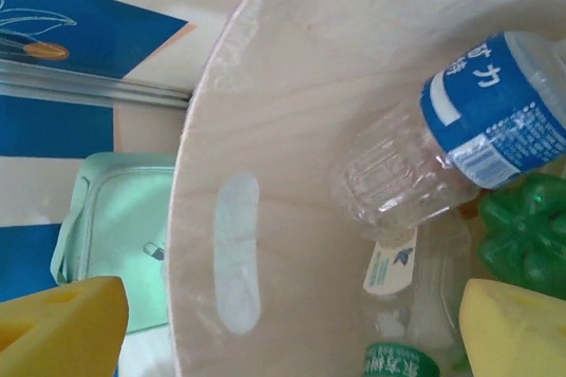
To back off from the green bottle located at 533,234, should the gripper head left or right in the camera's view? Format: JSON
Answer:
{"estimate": "left"}
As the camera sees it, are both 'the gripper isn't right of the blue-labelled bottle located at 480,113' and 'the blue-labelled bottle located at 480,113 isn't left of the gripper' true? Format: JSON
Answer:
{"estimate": "yes"}
